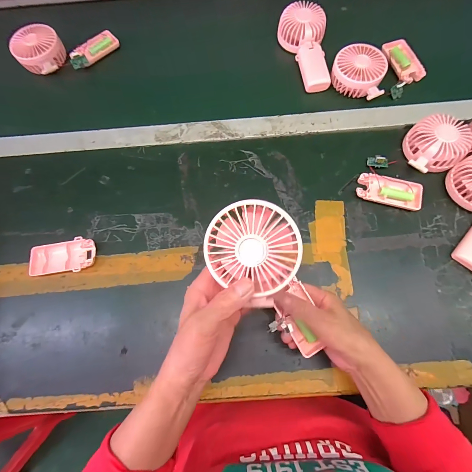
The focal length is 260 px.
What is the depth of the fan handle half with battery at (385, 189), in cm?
41.7
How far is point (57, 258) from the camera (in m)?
0.390
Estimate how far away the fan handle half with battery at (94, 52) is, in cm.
52.0
